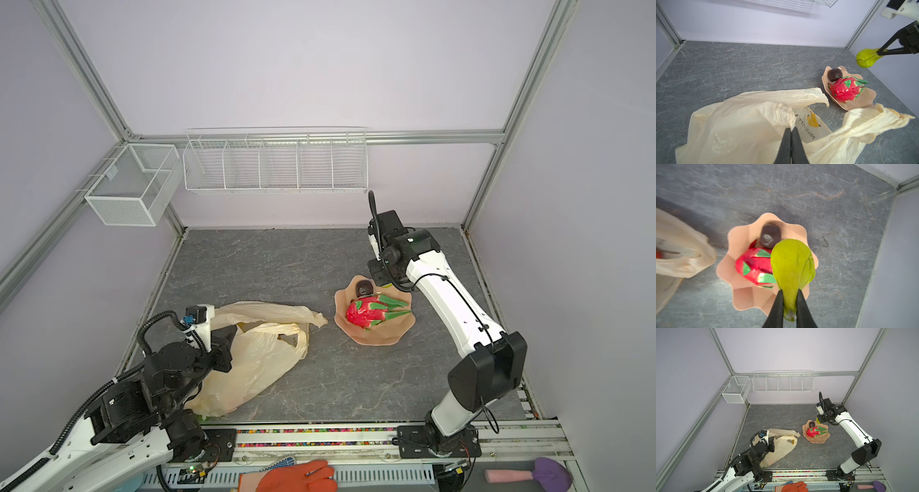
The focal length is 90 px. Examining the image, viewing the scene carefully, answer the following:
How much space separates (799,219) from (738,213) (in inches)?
7.79

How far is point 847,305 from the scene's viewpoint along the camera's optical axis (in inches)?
13.80

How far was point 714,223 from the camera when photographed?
0.916 feet

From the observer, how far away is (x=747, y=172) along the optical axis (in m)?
0.289

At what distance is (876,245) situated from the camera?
36.5cm

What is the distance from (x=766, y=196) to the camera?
0.982ft

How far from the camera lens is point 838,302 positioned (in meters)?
0.345

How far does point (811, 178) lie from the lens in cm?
31.9

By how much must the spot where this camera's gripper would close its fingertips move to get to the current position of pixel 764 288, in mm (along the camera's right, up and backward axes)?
(-72, -80, -188)

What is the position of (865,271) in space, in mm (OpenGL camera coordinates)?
(301, -103, -360)

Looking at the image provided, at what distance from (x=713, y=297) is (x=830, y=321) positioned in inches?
16.02

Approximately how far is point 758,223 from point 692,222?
20.3cm

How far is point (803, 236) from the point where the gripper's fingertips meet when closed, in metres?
0.181

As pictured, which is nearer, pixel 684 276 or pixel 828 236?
pixel 684 276

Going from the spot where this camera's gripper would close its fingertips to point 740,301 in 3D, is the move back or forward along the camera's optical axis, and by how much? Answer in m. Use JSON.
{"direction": "forward", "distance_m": 0.142}

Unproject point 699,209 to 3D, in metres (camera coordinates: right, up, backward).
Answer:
(-0.265, 0.095, -0.273)

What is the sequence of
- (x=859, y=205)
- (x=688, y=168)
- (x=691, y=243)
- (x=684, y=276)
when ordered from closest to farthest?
(x=684, y=276), (x=691, y=243), (x=688, y=168), (x=859, y=205)

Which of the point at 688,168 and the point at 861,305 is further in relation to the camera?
the point at 861,305

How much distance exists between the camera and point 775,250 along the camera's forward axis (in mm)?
111

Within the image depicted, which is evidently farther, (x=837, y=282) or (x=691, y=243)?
(x=837, y=282)

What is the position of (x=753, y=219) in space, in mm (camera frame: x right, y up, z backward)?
(-112, 72, -295)

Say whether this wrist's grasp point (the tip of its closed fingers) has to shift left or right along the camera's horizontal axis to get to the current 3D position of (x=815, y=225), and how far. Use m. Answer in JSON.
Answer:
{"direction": "right", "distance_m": 0.096}

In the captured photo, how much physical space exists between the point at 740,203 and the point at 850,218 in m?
0.386

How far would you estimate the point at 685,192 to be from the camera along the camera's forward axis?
26.7cm

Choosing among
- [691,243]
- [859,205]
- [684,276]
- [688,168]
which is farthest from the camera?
[859,205]

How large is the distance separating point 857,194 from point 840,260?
0.799 feet

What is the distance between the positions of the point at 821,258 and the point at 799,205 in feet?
0.616
